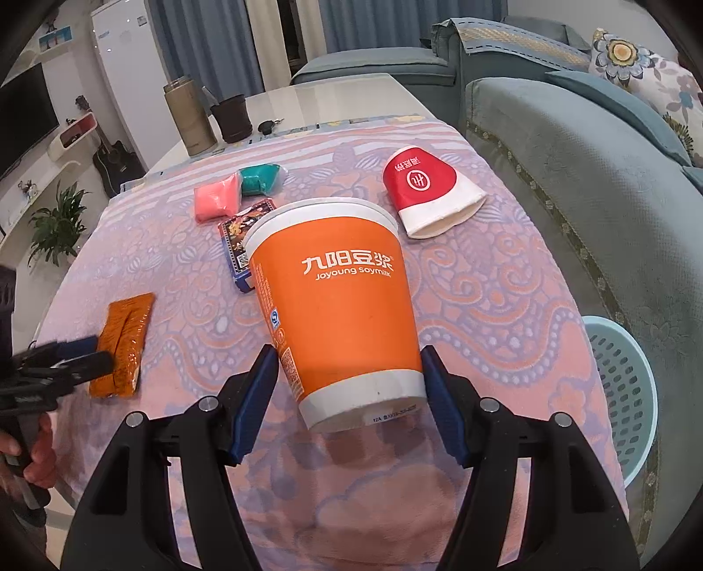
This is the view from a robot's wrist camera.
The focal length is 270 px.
Is the surface at 553,397 or is the surface at 380,119 the farther one from the camera?
A: the surface at 553,397
B: the surface at 380,119
Answer: B: the surface at 380,119
What's the straight distance from the surface at 161,149 over to the surface at 240,184?
A: 183.8 in
B: 41.3 in
C: 19.6 in
D: 87.1 in
Answer: D: 87.1 in
Distance of the surface at 569,346 relative to the surface at 380,119?
A: 17.2 in
B: 29.3 in
Answer: A: 17.2 in
